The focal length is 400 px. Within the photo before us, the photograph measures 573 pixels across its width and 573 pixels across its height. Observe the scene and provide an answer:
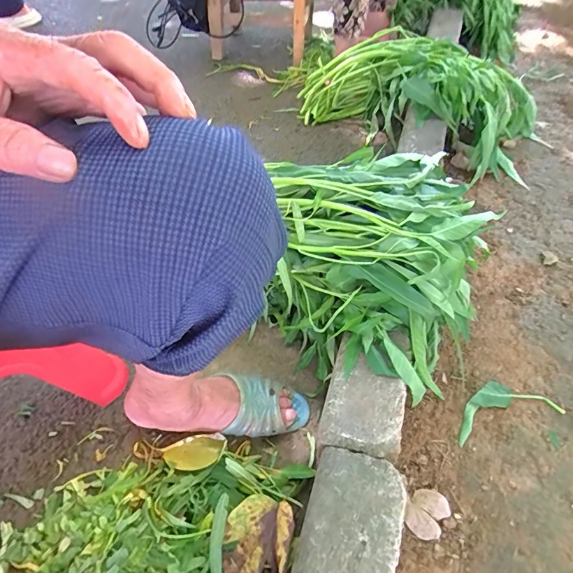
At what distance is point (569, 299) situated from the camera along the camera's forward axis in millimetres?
678

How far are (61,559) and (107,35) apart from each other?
1.756 feet

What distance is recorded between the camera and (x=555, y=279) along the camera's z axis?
2.322 ft

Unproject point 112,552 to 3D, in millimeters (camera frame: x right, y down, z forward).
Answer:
(-196, 299, 453)

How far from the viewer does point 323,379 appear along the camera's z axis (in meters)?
0.573

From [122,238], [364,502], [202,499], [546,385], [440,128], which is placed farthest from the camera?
[440,128]

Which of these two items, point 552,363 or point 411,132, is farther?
point 411,132

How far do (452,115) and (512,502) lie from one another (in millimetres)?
705

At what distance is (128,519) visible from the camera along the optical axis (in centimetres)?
47.8

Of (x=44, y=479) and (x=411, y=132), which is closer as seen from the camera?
(x=44, y=479)

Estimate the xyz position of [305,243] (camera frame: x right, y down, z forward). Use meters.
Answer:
(0.025, -0.058, 0.541)

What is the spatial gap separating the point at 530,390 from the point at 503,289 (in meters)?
0.189

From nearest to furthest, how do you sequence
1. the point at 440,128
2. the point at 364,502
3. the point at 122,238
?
the point at 122,238
the point at 364,502
the point at 440,128

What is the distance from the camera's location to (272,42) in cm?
132.2

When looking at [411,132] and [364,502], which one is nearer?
[364,502]

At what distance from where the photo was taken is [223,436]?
1.738 feet

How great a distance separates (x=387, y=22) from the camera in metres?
1.201

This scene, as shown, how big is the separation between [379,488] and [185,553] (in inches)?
9.05

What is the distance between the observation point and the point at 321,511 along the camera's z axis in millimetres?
387

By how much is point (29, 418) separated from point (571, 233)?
987mm

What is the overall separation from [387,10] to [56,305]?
1316mm

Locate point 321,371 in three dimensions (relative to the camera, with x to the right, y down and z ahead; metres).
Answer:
(0.050, 0.121, 0.574)

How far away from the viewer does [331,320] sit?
533 mm
